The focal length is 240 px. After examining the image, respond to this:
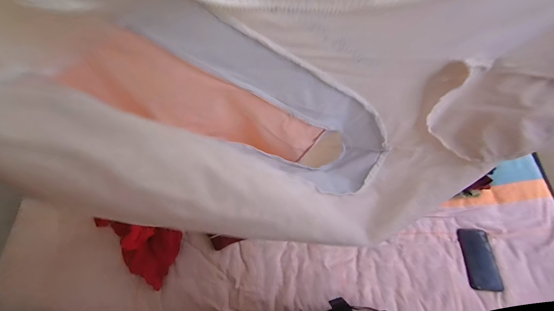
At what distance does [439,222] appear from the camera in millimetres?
731

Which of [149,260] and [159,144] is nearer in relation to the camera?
[159,144]

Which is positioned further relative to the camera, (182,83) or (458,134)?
(458,134)

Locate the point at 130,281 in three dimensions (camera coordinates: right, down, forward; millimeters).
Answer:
(-464, 399, 742)

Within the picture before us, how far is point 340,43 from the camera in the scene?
0.20 metres

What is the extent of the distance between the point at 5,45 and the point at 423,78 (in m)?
0.34

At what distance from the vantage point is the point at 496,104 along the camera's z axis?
272 millimetres

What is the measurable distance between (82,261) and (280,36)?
0.87 metres

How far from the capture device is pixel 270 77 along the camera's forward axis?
0.688 feet

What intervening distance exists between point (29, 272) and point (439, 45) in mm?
950

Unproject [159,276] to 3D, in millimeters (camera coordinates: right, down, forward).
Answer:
(-345, 356, 687)

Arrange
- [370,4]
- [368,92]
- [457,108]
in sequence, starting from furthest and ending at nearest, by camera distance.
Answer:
[457,108] → [368,92] → [370,4]

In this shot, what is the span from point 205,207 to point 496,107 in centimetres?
33.5

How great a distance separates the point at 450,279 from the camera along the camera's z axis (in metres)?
0.65

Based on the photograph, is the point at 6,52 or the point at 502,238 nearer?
the point at 6,52

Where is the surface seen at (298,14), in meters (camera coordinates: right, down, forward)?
(0.017, -0.111, 0.184)

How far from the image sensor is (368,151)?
323 mm

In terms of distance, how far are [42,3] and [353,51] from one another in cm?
21.9

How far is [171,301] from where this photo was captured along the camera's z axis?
0.67 metres

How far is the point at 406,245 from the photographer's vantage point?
2.302 feet

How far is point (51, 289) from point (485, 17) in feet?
3.27

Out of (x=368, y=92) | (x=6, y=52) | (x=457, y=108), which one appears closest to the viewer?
(x=6, y=52)

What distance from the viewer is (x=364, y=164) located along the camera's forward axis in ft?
1.05
